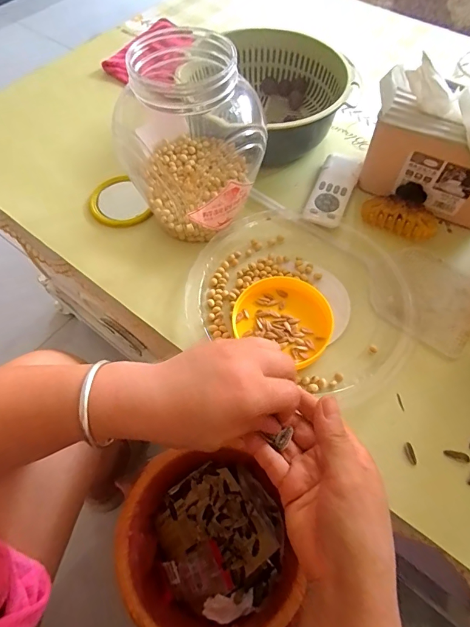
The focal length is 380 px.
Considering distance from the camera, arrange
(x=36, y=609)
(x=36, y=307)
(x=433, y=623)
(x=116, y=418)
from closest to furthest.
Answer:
(x=116, y=418), (x=36, y=609), (x=433, y=623), (x=36, y=307)

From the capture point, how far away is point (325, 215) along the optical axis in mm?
464

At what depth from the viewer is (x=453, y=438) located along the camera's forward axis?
34.5 cm

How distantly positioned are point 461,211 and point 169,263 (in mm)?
361

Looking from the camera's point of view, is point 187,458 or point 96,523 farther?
point 96,523

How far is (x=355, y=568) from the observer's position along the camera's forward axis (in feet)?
0.728

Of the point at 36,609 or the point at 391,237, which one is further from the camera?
the point at 391,237

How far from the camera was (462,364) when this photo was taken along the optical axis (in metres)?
0.380

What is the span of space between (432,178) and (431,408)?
0.261m

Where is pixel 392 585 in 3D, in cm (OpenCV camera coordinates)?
(9.2, 15.9, 22.4)

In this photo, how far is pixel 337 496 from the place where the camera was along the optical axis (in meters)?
0.235

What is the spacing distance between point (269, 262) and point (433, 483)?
10.42 inches

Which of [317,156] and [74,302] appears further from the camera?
[74,302]

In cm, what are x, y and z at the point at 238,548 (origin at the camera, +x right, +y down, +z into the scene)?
(0.6, 33.8, 55.3)

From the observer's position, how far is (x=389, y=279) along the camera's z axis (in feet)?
1.411

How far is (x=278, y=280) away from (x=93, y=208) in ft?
0.833

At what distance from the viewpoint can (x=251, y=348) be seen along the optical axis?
0.282 m

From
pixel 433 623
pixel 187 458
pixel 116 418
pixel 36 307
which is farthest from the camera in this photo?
pixel 36 307

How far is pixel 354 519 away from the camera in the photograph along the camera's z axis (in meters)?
0.228

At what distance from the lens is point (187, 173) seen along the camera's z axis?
0.448 meters

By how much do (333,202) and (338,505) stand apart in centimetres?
35.6

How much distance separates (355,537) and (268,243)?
315 mm

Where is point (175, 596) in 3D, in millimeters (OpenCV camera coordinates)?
(-84, 402, 544)
